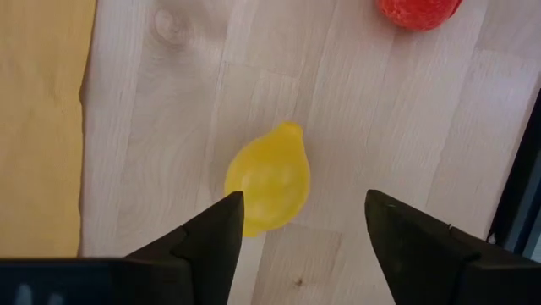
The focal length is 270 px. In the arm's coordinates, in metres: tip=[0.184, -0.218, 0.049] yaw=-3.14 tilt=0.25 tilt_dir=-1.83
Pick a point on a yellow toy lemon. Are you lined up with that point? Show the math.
Yellow toy lemon: pixel (269, 169)
Where the gripper would land: (289, 187)
Gap right in the image: about -0.010 m
Gap up in the image: about 0.009 m
Image right, in the arm's axes = (cos(yaw), sin(yaw)) = (cos(-3.14), sin(-3.14)) = (-1.000, -0.002)
Image up, in the arm's axes = (-sin(yaw), cos(yaw)) = (0.002, -1.000)
Move = gap right * image right + gap up * image up = -0.010 * (-1.000, -0.002) + 0.009 * (0.002, -1.000) = (0.010, -0.009) m
Goal = tip + move = (0.184, -0.218) + (0.010, -0.009) = (0.194, -0.227) m
Length of the move = sqrt(0.010^2 + (-0.009)^2) = 0.013 m
Lined up (within 0.02 m)? 0.013 < 0.02, so yes
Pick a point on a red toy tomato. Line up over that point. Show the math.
Red toy tomato: pixel (419, 15)
Where the gripper would land: (289, 187)
Gap right in the image: about 0.064 m
Gap up in the image: about 0.084 m
Image right, in the arm's axes = (cos(yaw), sin(yaw)) = (cos(-3.14), sin(-3.14)) = (-1.000, -0.002)
Image up, in the arm's axes = (-sin(yaw), cos(yaw)) = (0.002, -1.000)
Move = gap right * image right + gap up * image up = 0.064 * (-1.000, -0.002) + 0.084 * (0.002, -1.000) = (-0.064, -0.084) m
Goal = tip + move = (0.184, -0.218) + (-0.064, -0.084) = (0.120, -0.302) m
Length of the move = sqrt((-0.064)^2 + (-0.084)^2) = 0.106 m
Already lined up (within 0.02 m)? 0.106 >= 0.02, so no
